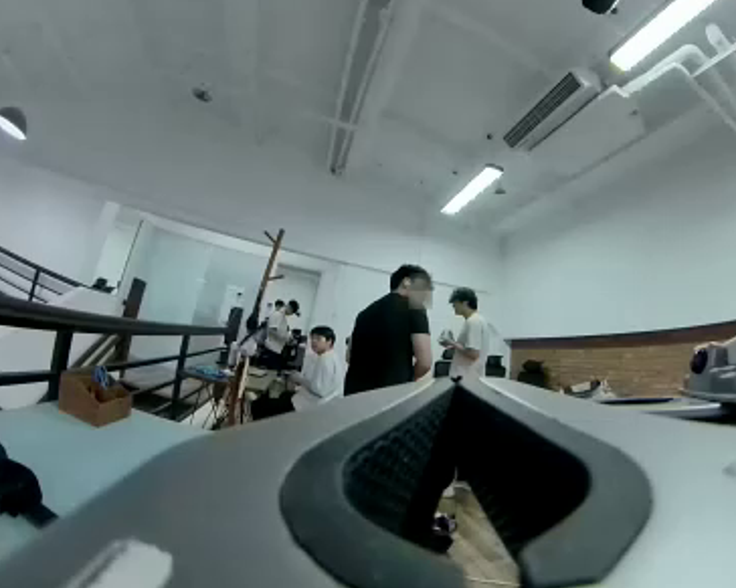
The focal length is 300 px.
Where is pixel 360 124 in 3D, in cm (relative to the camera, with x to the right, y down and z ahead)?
(-15.4, -186.8, 311.8)

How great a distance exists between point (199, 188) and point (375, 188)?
2.472 metres

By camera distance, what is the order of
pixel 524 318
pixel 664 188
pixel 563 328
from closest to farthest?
pixel 664 188 → pixel 563 328 → pixel 524 318

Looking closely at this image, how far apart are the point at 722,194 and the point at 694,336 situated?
52.11 inches

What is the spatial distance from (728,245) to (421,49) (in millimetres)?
3251

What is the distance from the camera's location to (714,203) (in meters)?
1.472

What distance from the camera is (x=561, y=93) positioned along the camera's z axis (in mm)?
1490

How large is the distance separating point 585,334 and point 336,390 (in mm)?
2761

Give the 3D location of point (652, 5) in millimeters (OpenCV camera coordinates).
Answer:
(1818, -1935, 874)

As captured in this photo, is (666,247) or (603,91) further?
(666,247)

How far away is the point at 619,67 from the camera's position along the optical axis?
1.122m

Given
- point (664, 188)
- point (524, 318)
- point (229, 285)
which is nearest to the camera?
point (664, 188)

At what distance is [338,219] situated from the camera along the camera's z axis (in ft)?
14.247

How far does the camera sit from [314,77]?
9.236ft

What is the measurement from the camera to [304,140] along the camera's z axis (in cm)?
401.5

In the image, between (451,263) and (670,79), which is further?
(451,263)

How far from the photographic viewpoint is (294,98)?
3193mm

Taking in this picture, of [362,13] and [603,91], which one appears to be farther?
[362,13]

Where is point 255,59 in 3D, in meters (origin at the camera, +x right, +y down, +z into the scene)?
(-1.338, -2.360, 2.689)

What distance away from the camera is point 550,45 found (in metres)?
1.588

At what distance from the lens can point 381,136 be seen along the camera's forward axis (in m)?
3.483

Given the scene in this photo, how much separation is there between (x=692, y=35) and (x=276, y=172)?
4.826 m

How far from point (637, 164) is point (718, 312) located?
5.915ft
